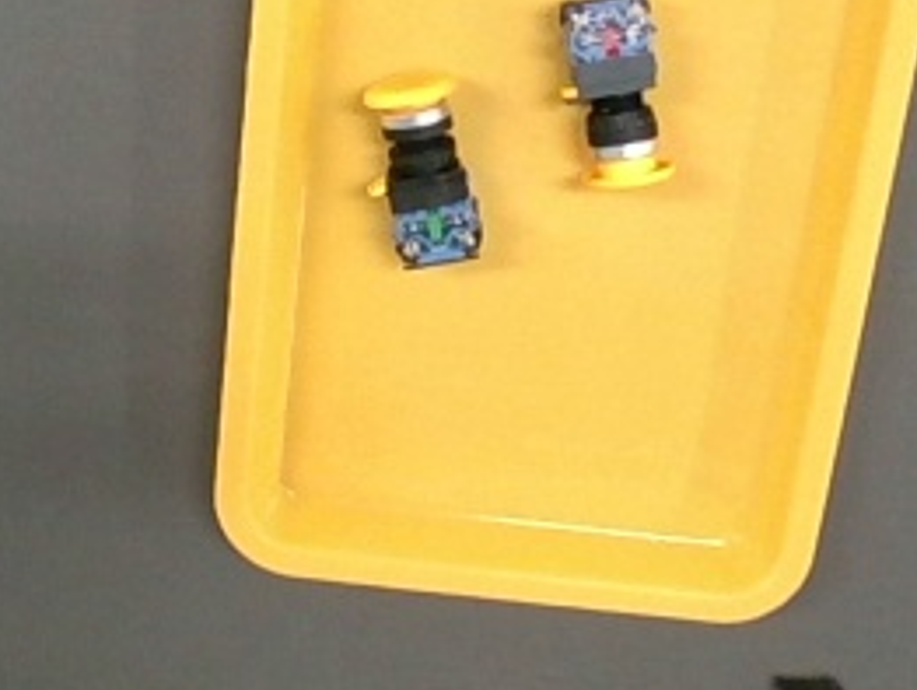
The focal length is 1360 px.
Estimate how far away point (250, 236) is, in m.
0.566
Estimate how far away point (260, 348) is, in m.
0.581
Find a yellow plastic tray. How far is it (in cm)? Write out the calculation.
Pixel: (589, 415)
Edges: (243, 173), (872, 252)
Apparent size = sqrt((872 - 243)^2 + (252 - 173)^2) = 634 px
Real size: about 26.2 cm
Distance = focal length * real size / apparent size = 1360 * 26.2 / 634 = 56.2 cm
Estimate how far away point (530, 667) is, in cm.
64.3
